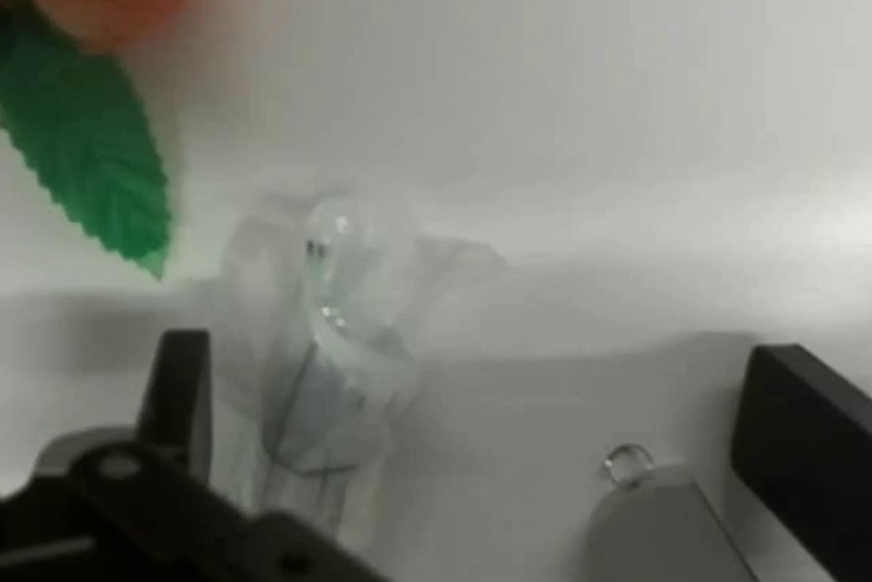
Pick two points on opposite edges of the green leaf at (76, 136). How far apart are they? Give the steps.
Physical size ≈ 2.0 cm
Opposite edges: (31, 169), (136, 94)
Size in the image = √((136 - 31)² + (169 - 94)²) = 129 px
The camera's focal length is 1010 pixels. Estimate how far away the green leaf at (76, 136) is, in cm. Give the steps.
Distance from the camera = focal length · physical size / size in the image = 1010 · 2.0 / 129 = 15.7 cm
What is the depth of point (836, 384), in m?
0.14
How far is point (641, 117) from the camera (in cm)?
15.8
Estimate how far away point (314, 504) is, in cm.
17.2
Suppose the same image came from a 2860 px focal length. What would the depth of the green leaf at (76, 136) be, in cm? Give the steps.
Distance from the camera = focal length · physical size / size in the image = 2860 · 2.0 / 129 = 44.3 cm
